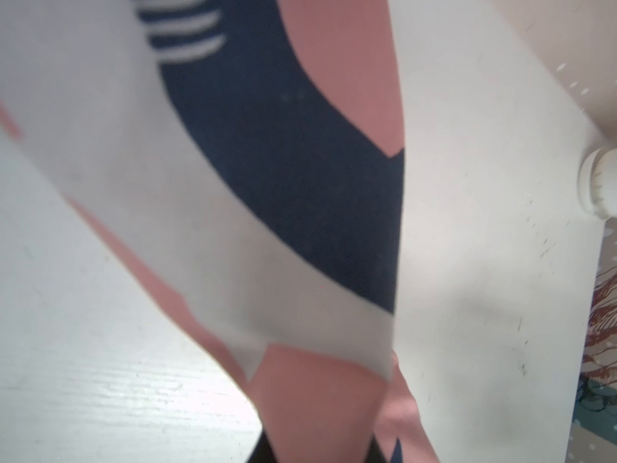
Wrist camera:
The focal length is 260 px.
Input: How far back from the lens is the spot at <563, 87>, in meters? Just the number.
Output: 0.410
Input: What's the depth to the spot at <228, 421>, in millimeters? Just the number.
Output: 219
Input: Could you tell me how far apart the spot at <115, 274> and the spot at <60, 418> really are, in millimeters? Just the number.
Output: 91
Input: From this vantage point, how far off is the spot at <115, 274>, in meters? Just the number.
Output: 0.187
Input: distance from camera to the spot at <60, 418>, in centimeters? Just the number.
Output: 18.0
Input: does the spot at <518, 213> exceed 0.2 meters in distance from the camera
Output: Yep.
